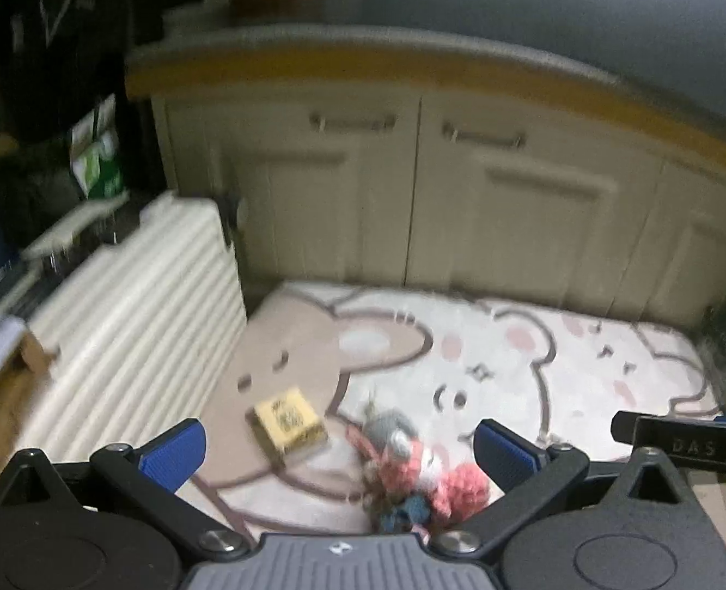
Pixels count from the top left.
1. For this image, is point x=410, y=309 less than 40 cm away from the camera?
No.
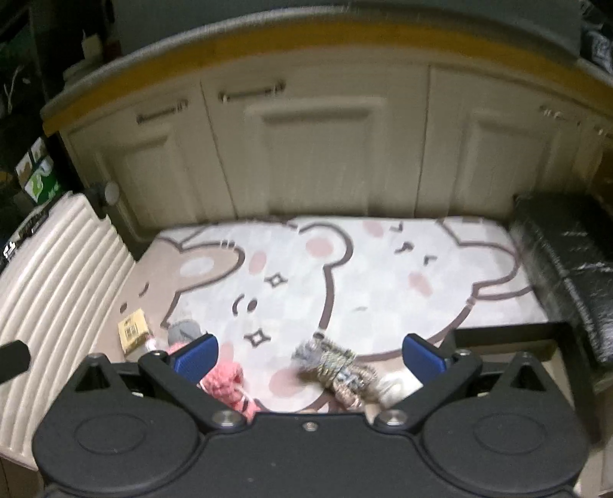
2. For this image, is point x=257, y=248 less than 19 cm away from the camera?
No.
